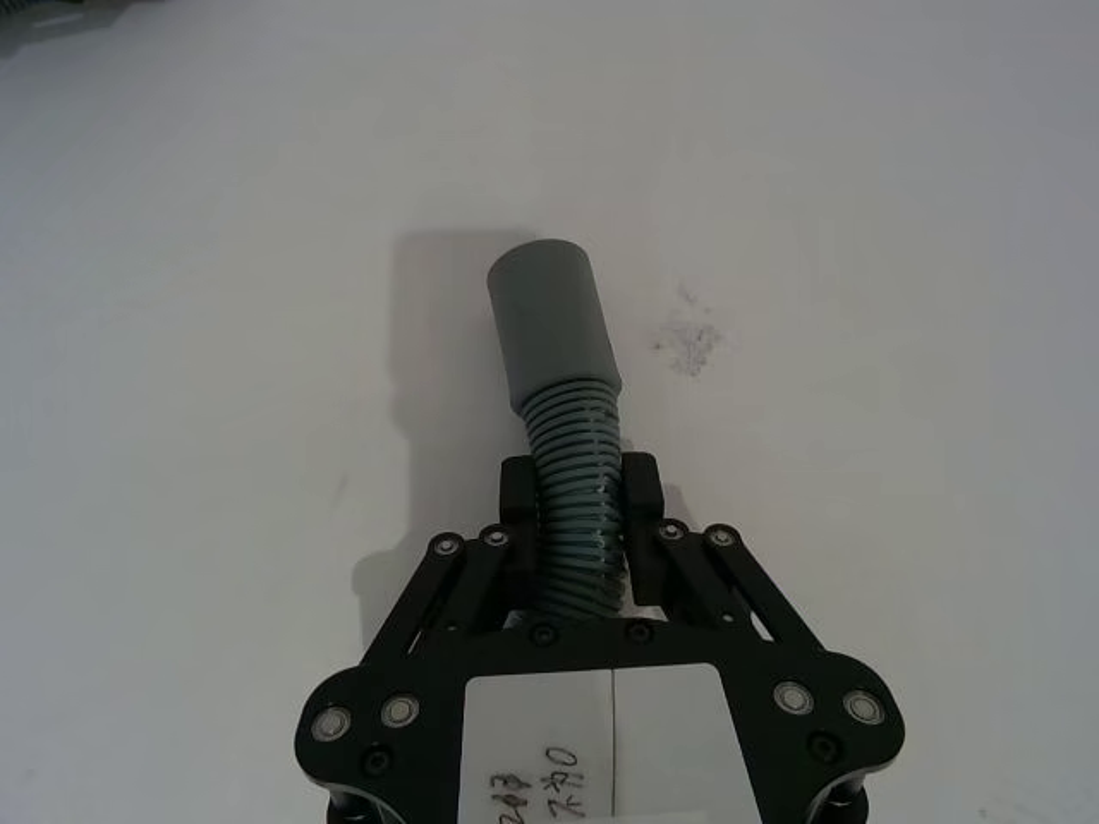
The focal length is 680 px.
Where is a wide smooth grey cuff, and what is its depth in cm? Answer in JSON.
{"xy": [550, 316], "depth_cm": 17.3}
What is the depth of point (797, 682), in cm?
11.0
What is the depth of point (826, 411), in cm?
19.3
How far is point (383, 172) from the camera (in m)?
0.212
